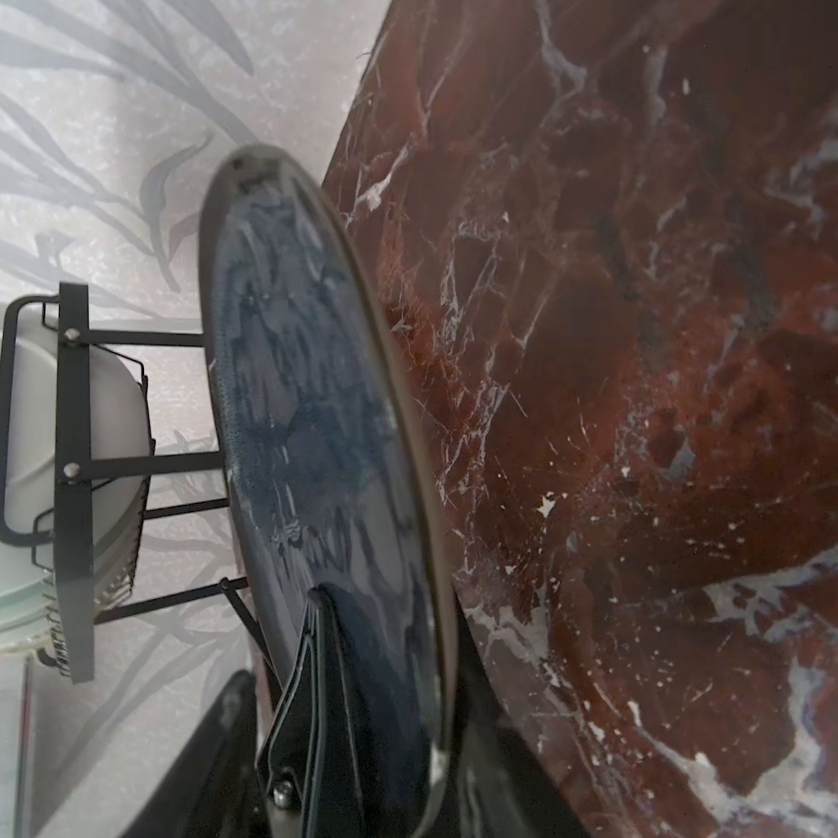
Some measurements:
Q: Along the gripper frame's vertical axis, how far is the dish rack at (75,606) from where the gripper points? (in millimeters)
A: down 119 millimetres
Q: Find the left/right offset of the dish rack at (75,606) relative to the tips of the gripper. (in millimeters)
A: left 157 millimetres
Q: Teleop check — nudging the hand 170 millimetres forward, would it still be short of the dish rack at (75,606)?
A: no
